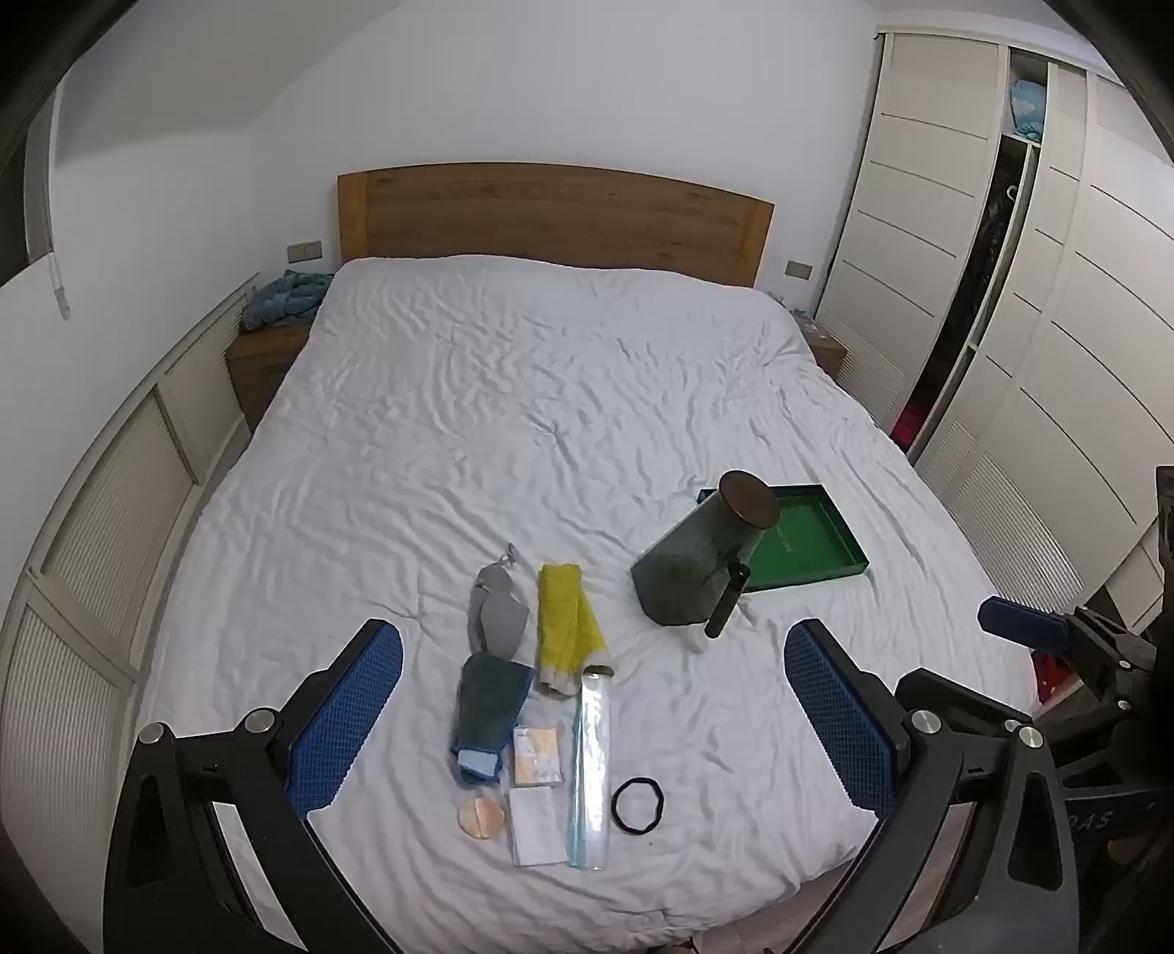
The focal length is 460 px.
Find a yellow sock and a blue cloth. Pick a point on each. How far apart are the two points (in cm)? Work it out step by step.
Yellow sock: pixel (563, 621), depth ≈ 61.7 cm
Blue cloth: pixel (283, 301), depth ≈ 135.8 cm
Difference in the image plane ≈ 146.5 cm
Depth difference = 135.8 - 61.7 = 74.1 cm
Straight-line distance = √(difference in the image plane² + depth difference²) = √(146.5² + 74.1²) = 164.2 cm
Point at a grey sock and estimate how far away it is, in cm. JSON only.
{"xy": [501, 610], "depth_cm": 61.0}
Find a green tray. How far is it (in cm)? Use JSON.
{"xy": [808, 540], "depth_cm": 81.4}
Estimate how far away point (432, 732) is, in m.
0.49
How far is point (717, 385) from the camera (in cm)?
116.6
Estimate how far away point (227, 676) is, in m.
0.46
